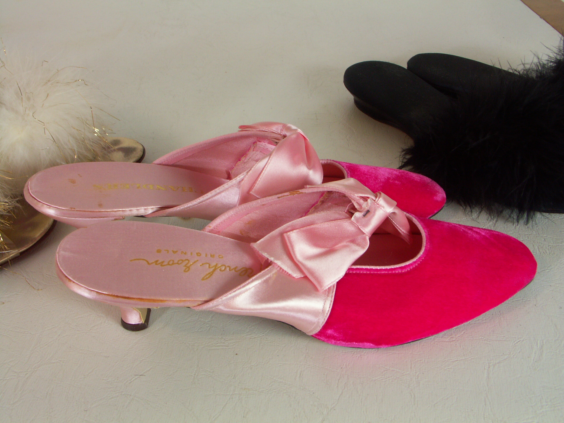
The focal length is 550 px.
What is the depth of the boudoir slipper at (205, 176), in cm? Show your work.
Edge pixels: (34, 207), (314, 147)
Physical size parallel to the image plane ≈ 17.0 cm
Apparent size = sqrt((314 - 34)^2 + (207 - 147)^2) = 286 px
Depth = focal length * physical size / apparent size = 550 * 17.0 / 286 = 32.7 cm
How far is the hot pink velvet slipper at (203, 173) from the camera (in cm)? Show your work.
Edge pixels: (42, 212), (315, 151)
Physical size parallel to the image plane ≈ 16.6 cm
Apparent size = sqrt((315 - 42)^2 + (212 - 151)^2) = 280 px
Depth = focal length * physical size / apparent size = 550 * 16.6 / 280 = 32.6 cm
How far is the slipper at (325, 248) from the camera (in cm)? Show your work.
Edge pixels: (122, 322), (526, 245)
Physical size parallel to the image plane ≈ 20.6 cm
Apparent size = sqrt((526 - 122)^2 + (322 - 245)^2) = 411 px
Depth = focal length * physical size / apparent size = 550 * 20.6 / 411 = 27.6 cm
